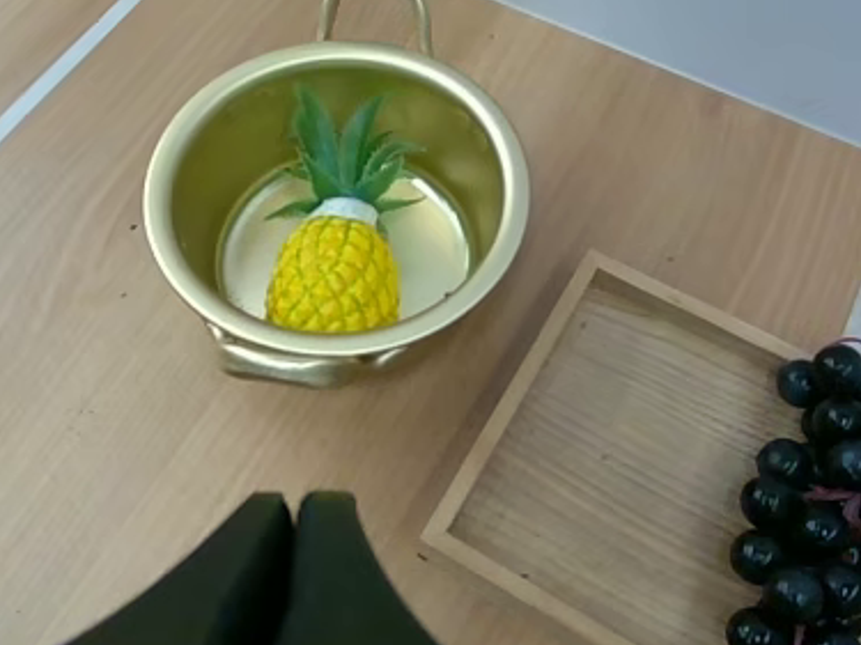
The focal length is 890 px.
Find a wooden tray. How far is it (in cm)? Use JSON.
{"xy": [593, 496], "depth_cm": 38.1}
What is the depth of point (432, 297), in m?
0.434
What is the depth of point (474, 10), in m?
0.534
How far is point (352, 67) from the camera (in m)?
0.424
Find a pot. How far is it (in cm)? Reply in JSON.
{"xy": [226, 148], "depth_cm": 42.9}
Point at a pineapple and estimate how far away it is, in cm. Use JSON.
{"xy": [334, 281], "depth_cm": 37.7}
